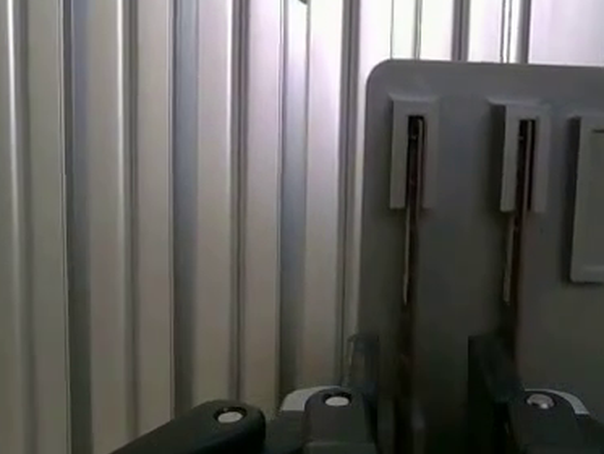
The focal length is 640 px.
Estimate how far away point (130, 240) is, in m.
0.24
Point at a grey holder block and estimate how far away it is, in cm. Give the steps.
Position in the image: (601, 132)
Opposite edges: (596, 283), (601, 116)
Size in the image = sqrt((601 - 596)**2 + (283 - 116)**2) = 167 px
Actual size ~ 5.8 cm
Depth = focal length * actual size / size in the image = 640 * 5.8 / 167 = 22.2 cm
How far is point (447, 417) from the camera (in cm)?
23.1
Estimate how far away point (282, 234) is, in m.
0.24
